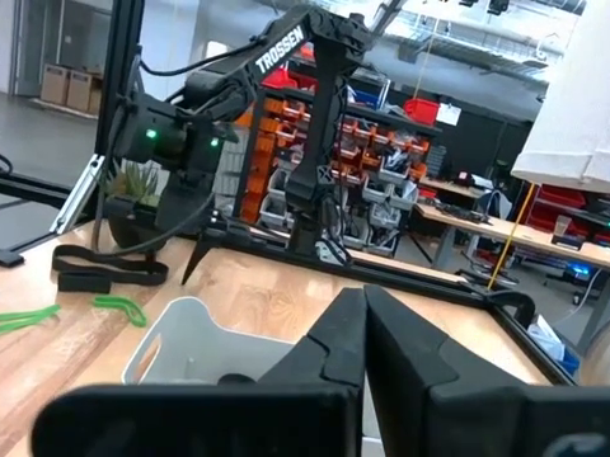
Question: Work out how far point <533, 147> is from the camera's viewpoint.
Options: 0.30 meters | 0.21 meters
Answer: 0.30 meters

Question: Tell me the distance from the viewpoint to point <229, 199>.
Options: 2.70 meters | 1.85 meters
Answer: 2.70 meters

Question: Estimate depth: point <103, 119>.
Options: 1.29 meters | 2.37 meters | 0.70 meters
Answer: 0.70 meters

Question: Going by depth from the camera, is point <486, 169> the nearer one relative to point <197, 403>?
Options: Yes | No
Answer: No

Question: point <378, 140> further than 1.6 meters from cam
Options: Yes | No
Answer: Yes

